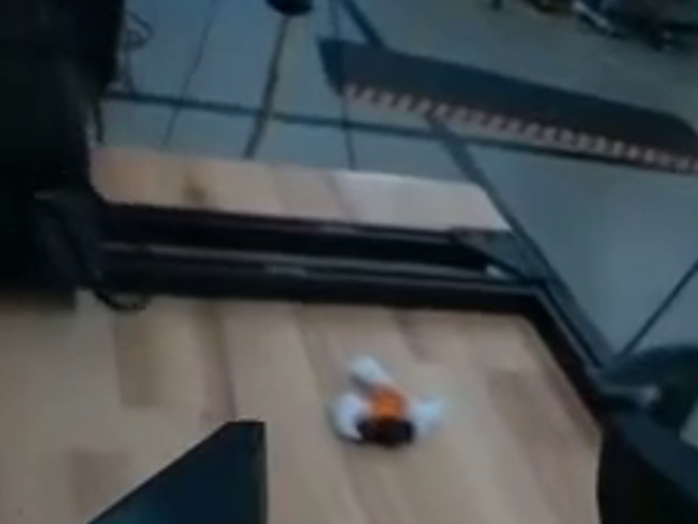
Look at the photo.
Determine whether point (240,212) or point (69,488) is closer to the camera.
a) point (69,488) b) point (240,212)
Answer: a) point (69,488)
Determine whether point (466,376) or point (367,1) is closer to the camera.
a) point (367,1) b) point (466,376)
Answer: b) point (466,376)
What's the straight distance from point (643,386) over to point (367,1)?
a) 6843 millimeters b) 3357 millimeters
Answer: b) 3357 millimeters
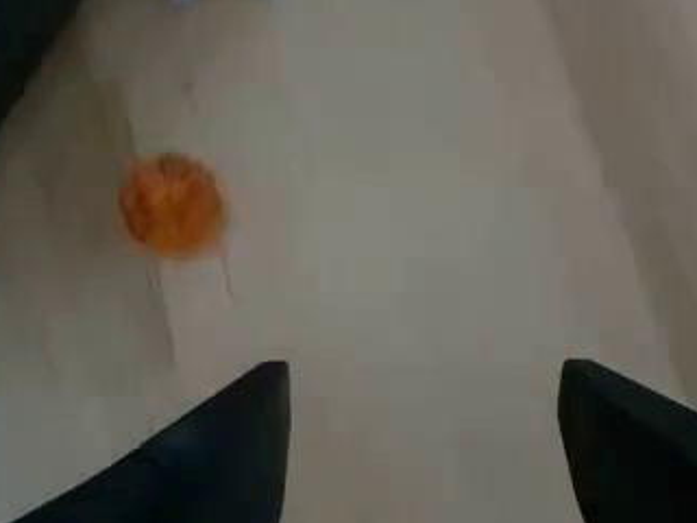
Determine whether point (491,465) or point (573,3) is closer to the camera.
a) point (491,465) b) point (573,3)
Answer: a) point (491,465)
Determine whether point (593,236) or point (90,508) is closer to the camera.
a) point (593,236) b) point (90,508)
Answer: b) point (90,508)
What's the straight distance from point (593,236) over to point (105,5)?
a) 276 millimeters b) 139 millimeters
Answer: b) 139 millimeters
